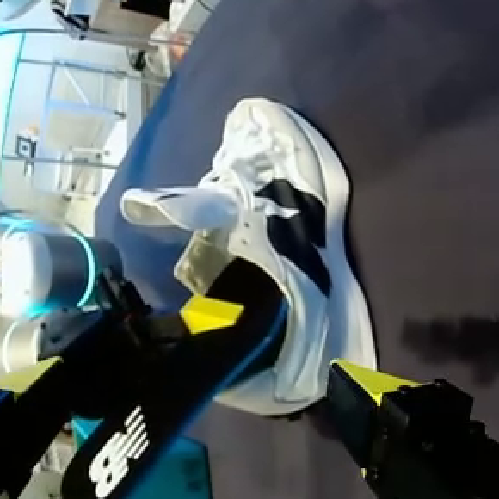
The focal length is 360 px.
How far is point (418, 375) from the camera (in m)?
0.207
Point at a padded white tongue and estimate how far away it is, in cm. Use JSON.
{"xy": [195, 210], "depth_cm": 23.9}
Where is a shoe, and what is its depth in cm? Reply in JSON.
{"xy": [267, 207], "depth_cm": 26.9}
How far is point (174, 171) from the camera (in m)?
0.614
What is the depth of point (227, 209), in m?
0.257
